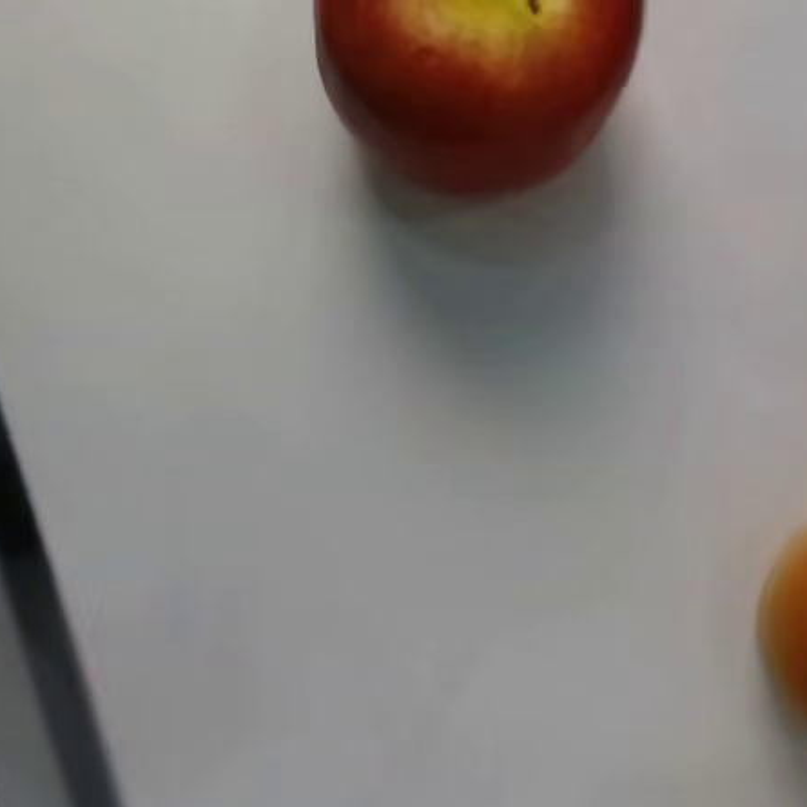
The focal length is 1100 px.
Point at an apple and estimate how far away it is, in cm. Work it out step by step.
Pixel: (479, 98)
Edge pixels: (330, 97), (615, 97)
Size in the image = 615 − 330 = 285 px
Real size ≈ 6.4 cm
Distance from the camera = focal length × real size ÷ size in the image = 1100 × 6.4 ÷ 285 = 24.7 cm
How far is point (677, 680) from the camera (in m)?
0.321
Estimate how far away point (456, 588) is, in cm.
31.9
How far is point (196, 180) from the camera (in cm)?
31.1
